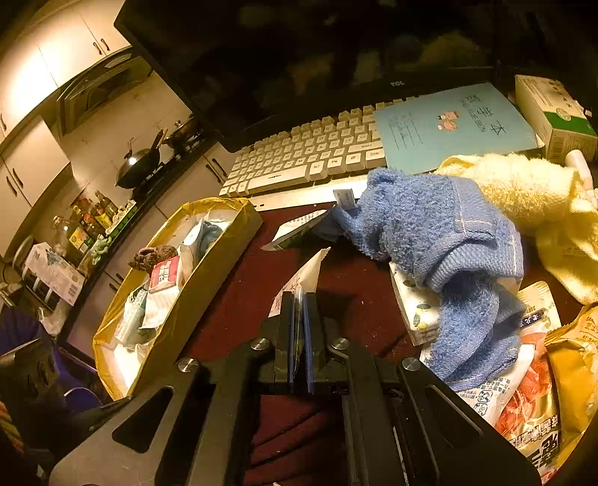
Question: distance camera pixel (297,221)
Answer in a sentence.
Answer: Pixel (297,221) appears at a camera distance of 18.3 cm.

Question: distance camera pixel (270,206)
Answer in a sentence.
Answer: Pixel (270,206) appears at a camera distance of 30.3 cm.

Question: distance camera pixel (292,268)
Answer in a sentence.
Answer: Pixel (292,268) appears at a camera distance of 20.8 cm.

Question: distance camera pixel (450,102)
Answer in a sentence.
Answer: Pixel (450,102) appears at a camera distance of 17.7 cm.

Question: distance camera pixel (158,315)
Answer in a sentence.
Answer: Pixel (158,315) appears at a camera distance of 21.6 cm.

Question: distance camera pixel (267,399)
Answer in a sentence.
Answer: Pixel (267,399) appears at a camera distance of 13.1 cm.

